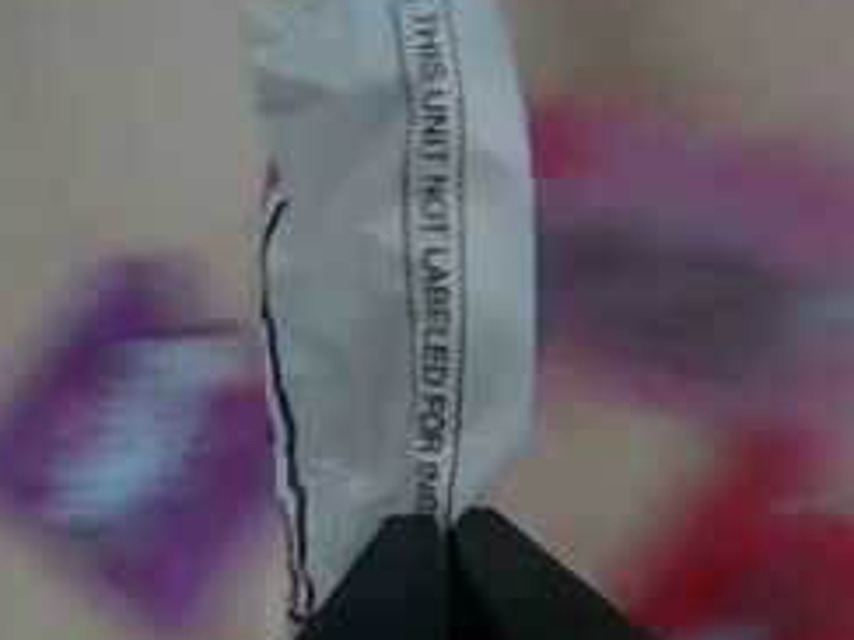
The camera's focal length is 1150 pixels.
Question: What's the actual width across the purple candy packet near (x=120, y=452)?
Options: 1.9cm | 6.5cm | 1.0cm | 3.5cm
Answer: 6.5cm

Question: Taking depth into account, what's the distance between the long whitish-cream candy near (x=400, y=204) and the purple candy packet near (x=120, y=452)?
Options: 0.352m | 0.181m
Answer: 0.181m

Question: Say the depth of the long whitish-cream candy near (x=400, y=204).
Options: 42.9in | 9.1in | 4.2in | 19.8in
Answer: 4.2in

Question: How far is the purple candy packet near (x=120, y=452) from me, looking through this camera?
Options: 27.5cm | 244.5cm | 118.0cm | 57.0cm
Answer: 27.5cm

